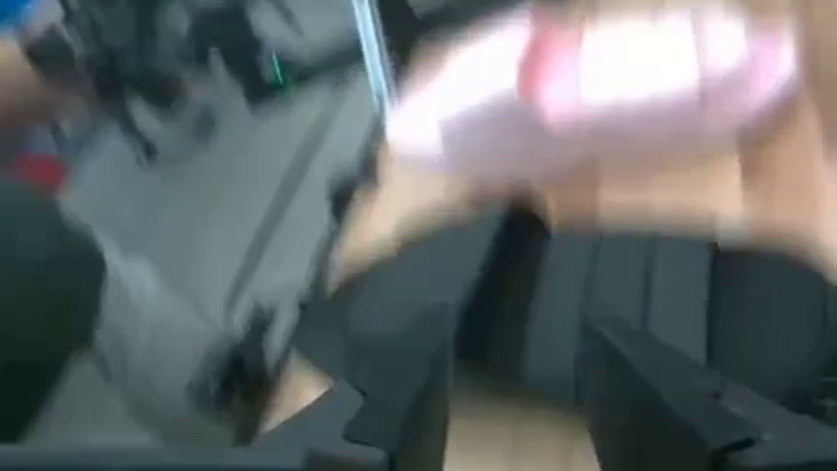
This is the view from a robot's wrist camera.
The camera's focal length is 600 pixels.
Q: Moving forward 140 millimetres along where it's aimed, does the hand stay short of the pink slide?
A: yes
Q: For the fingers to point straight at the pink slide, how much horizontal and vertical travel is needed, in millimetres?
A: right 49 millimetres, up 0 millimetres
